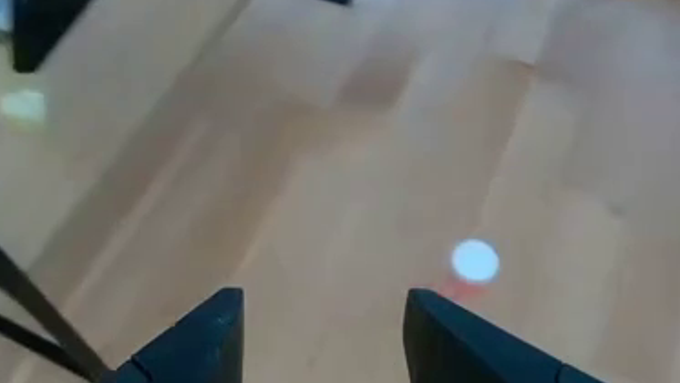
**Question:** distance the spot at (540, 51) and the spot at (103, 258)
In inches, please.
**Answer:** Around 16.3 inches.

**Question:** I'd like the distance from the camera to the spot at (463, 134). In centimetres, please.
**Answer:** 49.6 centimetres from the camera.

